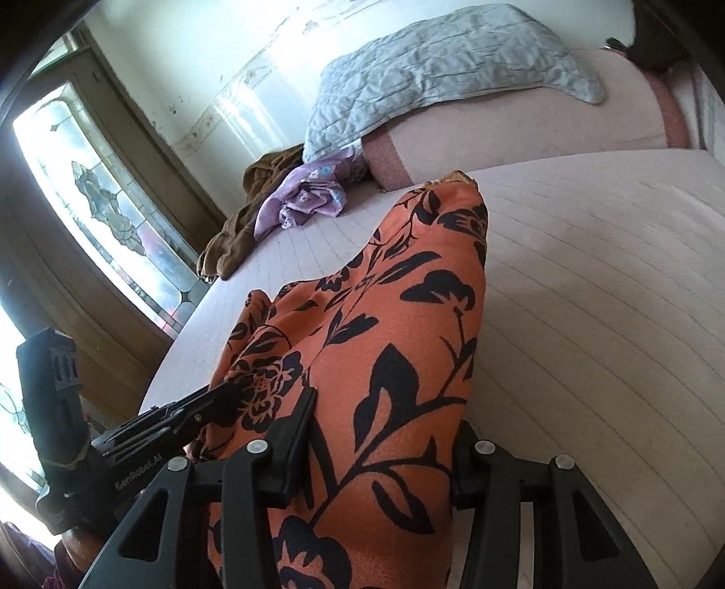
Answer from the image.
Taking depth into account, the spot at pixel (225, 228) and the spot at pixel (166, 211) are 48.3 centimetres apart.
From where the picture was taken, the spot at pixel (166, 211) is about 92.4 centimetres away.
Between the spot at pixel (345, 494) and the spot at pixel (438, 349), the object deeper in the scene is the spot at pixel (438, 349).
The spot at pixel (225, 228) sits 79.0 centimetres from the camera.
